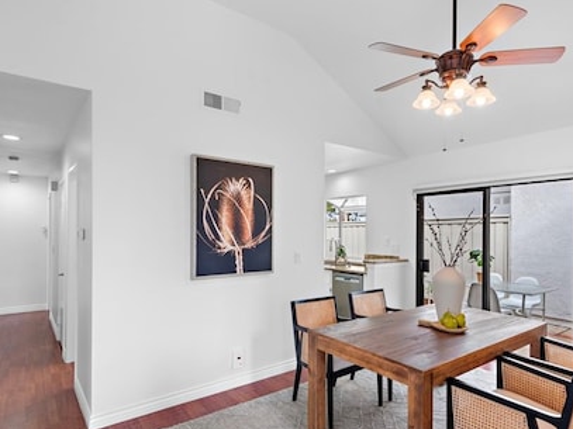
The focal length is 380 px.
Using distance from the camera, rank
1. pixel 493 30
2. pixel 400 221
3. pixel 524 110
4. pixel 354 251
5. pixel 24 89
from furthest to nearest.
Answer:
pixel 354 251
pixel 400 221
pixel 524 110
pixel 24 89
pixel 493 30

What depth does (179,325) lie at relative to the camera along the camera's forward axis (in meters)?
2.99

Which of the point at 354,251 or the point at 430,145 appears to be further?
the point at 354,251

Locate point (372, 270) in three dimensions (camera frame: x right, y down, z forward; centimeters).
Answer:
(112, 73, 471)

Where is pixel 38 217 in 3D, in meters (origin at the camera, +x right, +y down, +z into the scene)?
(-4.03, 0.07, 6.52)

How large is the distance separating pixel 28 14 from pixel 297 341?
108 inches

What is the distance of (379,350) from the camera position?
1.98 metres

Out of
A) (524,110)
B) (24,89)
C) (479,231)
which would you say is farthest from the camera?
(479,231)

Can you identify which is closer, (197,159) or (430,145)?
(197,159)

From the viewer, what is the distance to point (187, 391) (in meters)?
3.00

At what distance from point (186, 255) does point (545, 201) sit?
177 inches

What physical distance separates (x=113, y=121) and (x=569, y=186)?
16.0ft

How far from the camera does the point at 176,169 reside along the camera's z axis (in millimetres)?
3012

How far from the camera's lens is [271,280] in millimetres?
3508

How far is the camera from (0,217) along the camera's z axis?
6264 millimetres

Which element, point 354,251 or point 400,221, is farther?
point 354,251

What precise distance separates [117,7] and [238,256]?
2019mm

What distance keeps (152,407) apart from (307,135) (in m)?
2.73

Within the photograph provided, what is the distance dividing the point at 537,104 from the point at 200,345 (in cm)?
358

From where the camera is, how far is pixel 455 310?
242 cm

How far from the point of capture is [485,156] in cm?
395

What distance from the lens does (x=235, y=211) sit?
3261 millimetres

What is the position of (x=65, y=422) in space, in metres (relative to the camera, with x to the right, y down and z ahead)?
(-1.56, 1.49, 2.74)
